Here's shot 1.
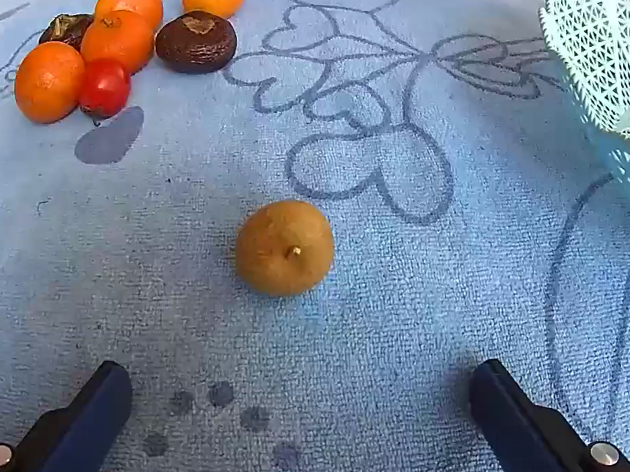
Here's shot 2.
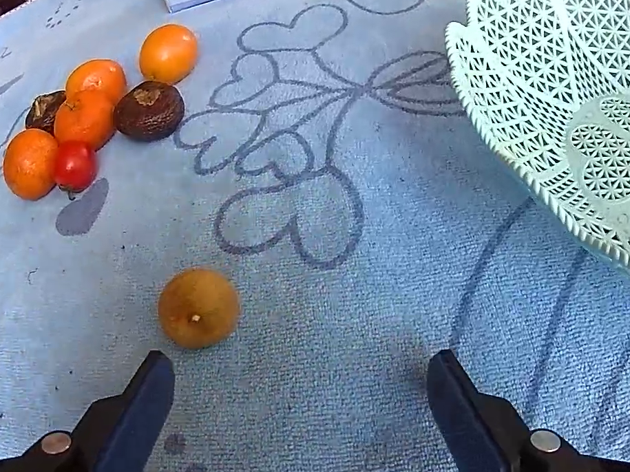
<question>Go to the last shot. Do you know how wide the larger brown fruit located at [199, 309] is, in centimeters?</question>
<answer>2.7 centimeters.</answer>
